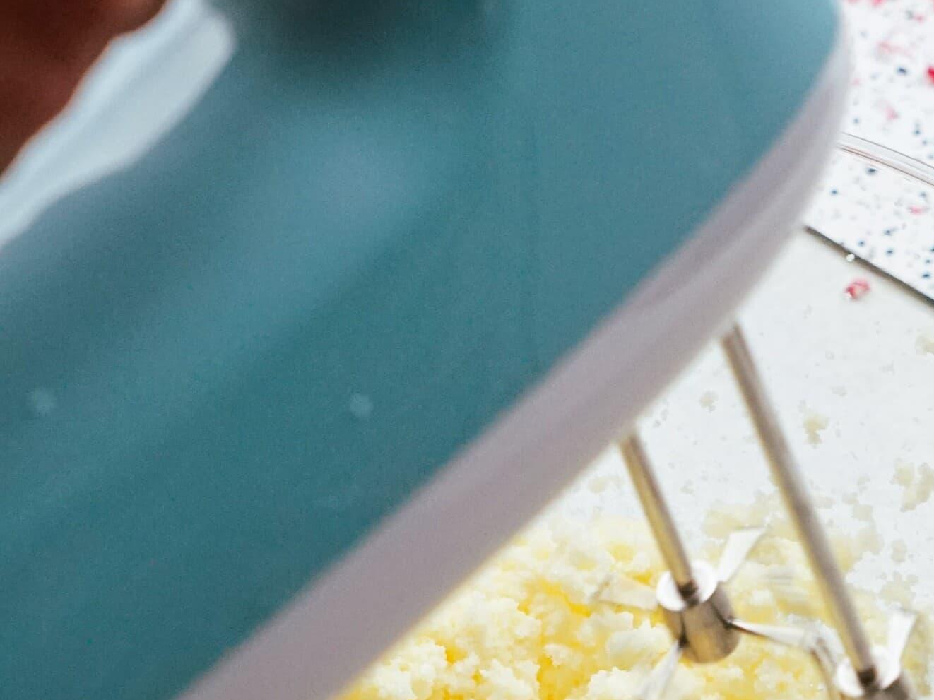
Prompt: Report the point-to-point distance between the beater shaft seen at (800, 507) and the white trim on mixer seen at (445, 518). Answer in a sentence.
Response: As the crow flies, the beater shaft seen at (800, 507) to the white trim on mixer seen at (445, 518) is 91 mm.

